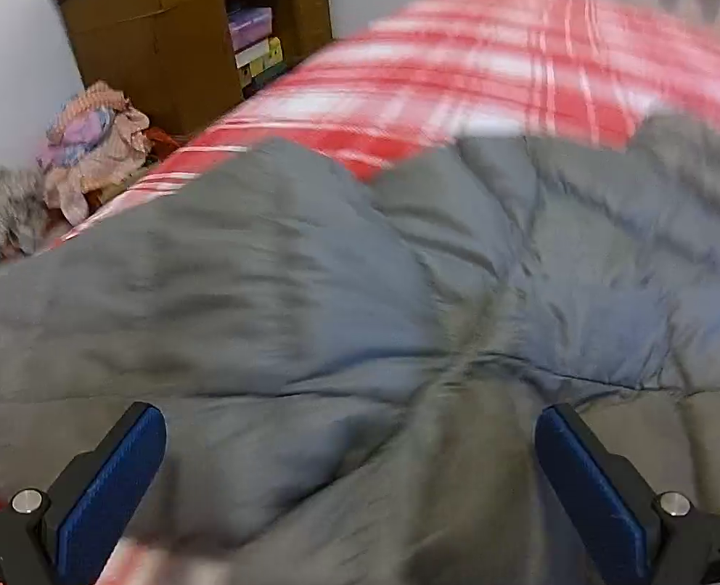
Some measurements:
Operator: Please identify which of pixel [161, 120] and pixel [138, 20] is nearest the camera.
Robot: pixel [138, 20]
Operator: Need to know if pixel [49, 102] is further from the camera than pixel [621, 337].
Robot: yes
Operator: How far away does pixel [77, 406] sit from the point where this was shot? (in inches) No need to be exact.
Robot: ~5in
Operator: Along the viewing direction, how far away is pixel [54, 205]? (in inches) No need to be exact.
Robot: ~46in
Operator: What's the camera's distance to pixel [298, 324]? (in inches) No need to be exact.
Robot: ~5in
